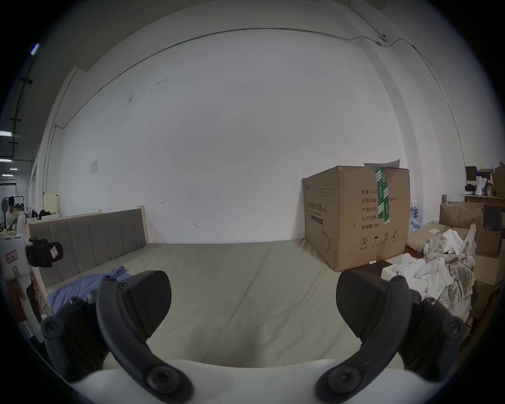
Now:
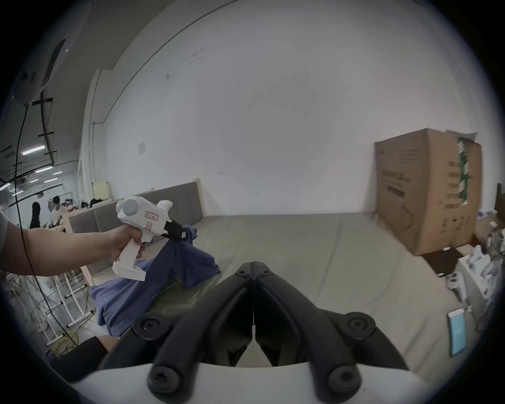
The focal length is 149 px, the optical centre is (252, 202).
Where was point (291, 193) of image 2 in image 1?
[224, 225]
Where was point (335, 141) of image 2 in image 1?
[265, 178]
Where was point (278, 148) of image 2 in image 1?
[214, 183]
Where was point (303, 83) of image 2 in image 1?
[243, 126]
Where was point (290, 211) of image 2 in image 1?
[224, 240]
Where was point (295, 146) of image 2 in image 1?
[229, 182]
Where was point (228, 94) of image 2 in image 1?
[179, 130]
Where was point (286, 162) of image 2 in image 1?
[221, 196]
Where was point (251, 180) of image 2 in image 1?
[190, 212]
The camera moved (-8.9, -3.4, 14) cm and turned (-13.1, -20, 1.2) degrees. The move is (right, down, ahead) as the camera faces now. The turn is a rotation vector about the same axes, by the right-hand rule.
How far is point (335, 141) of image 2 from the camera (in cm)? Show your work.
In image 1: (265, 178)
Lens distortion: too large to triangulate
Depth by eye ≈ 89.1 cm
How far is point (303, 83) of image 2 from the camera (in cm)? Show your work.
In image 1: (243, 126)
Lens distortion: too large to triangulate
Depth by eye ≈ 84.6 cm
